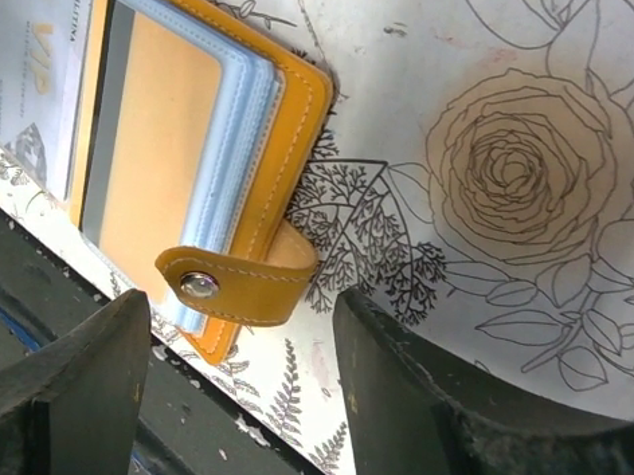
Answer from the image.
From the lens, the point at 191,265 is about 0.138 m away.
The segment joining the point at 226,146 and the point at 191,265 has a length of 0.033 m.
A straight line from the point at 65,125 to the point at 321,160 would be 0.101 m long.
Relative to the camera, the point at 263,467 sits at a depth of 0.194 m.
Looking through the camera, the point at 560,22 is about 0.109 m away.
Depth-wise, of the point at 226,146 and the point at 515,277, the nearer is the point at 515,277.
Seen from the camera, the point at 65,125 lies at a depth of 0.192 m.
The z-distance from the camera to the point at 321,160 is 0.147 m.
